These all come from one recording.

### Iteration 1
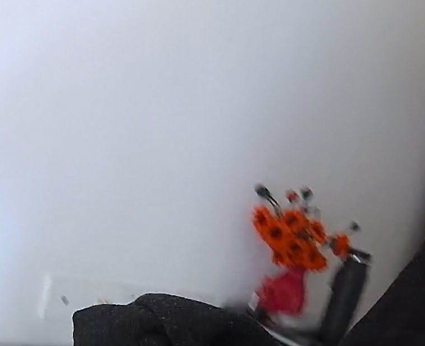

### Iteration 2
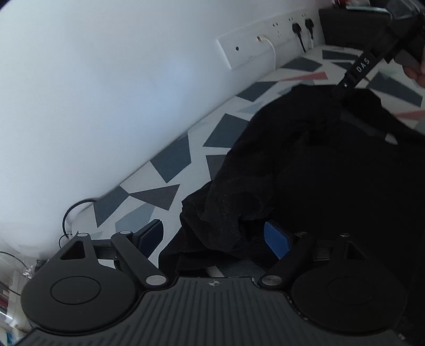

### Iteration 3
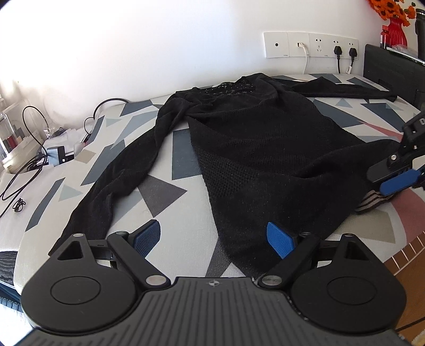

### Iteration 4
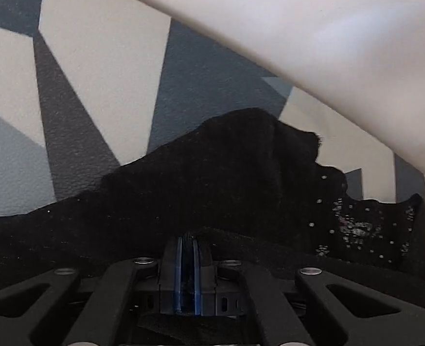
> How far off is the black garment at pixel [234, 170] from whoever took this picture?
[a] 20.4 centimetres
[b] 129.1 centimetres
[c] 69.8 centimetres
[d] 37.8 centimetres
a
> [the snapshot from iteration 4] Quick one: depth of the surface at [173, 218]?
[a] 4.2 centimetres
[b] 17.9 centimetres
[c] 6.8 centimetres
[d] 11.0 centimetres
b
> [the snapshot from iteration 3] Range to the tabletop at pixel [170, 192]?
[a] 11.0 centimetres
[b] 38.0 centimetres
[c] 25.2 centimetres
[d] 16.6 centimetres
c
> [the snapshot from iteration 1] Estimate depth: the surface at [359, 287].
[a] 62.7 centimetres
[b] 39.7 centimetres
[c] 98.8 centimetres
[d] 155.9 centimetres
c
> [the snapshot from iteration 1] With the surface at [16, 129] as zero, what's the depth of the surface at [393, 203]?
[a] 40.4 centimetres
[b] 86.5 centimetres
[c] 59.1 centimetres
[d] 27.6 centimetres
b
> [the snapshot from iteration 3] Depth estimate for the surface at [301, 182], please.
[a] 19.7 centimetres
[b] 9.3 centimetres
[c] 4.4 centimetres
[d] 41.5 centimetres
a
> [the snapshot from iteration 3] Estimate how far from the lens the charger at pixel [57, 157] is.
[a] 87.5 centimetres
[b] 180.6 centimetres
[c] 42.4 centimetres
c
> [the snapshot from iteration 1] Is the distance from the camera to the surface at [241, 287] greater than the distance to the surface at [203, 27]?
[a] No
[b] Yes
b
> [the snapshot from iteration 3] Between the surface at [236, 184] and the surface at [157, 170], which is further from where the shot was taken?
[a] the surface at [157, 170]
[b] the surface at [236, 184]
a
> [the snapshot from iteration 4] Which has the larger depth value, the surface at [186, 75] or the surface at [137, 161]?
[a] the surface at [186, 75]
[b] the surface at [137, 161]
a
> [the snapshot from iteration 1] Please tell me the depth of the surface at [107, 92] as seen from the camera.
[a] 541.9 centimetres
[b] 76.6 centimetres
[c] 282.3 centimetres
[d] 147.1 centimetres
b
